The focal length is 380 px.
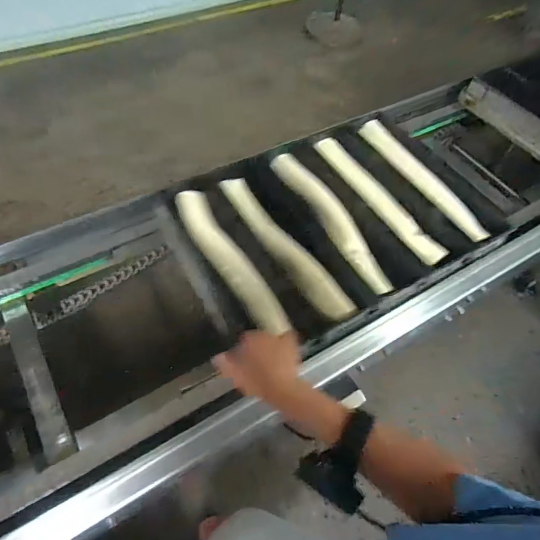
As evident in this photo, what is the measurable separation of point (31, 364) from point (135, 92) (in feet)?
7.441

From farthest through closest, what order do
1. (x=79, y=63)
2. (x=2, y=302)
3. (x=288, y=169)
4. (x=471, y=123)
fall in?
1. (x=79, y=63)
2. (x=471, y=123)
3. (x=288, y=169)
4. (x=2, y=302)

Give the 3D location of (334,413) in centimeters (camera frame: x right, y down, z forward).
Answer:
(6.9, 15.2, 40.0)

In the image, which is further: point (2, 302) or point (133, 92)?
point (133, 92)

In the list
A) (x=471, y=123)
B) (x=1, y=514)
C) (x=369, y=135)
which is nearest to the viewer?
(x=1, y=514)

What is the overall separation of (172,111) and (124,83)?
0.322 metres

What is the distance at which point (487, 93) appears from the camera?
999mm

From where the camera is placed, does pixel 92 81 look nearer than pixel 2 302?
No

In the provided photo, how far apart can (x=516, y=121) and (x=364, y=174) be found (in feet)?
1.594

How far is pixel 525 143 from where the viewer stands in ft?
3.194

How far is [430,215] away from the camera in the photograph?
0.769 m

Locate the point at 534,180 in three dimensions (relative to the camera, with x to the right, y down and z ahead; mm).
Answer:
(669, -224, 1010)

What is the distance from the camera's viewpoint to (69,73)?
225.4cm

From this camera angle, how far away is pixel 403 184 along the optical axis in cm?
79.3

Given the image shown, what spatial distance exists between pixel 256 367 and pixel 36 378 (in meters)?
0.382

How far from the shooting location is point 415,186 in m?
0.785

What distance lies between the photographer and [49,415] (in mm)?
565

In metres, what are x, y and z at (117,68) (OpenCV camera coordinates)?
(-0.915, -1.202, 2.318)

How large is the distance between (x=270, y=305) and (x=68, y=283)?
0.444m

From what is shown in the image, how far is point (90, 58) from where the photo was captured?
2.244 m

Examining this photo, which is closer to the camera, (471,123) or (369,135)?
(369,135)

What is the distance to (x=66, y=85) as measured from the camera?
2.263 meters

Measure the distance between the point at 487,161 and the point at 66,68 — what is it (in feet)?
7.451
